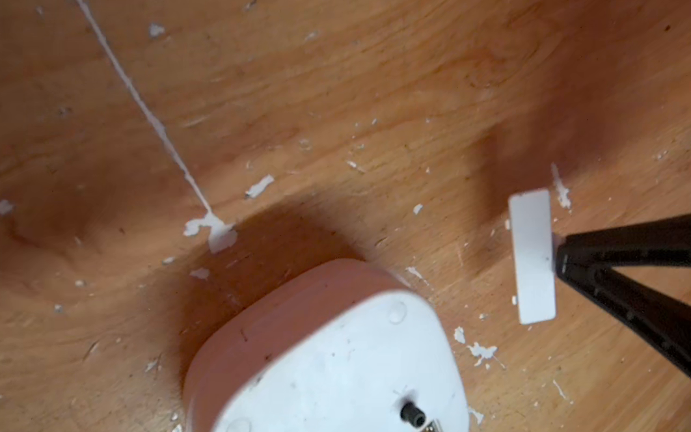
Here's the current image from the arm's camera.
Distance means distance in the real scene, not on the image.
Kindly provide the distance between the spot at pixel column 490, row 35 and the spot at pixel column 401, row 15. roughly 4.6cm
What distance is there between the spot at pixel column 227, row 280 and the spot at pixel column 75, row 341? roughly 4.7cm
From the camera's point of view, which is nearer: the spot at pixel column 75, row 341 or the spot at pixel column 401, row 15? the spot at pixel column 75, row 341
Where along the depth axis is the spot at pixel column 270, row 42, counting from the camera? roughly 14.9cm
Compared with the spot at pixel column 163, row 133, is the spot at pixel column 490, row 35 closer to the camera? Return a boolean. false
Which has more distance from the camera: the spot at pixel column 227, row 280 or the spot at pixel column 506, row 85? the spot at pixel column 506, row 85
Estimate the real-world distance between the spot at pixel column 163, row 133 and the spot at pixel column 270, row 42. roughly 4.4cm
